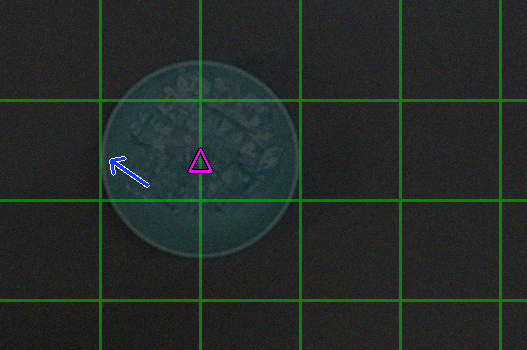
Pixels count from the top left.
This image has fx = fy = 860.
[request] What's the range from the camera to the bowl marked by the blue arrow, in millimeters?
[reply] Roughly 584 mm.
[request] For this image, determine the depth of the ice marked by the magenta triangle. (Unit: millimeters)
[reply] Roughly 604 mm.
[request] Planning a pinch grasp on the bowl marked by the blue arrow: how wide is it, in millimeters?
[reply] Roughly 135 mm.
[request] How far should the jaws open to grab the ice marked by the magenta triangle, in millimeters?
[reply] Roughly 100 mm.
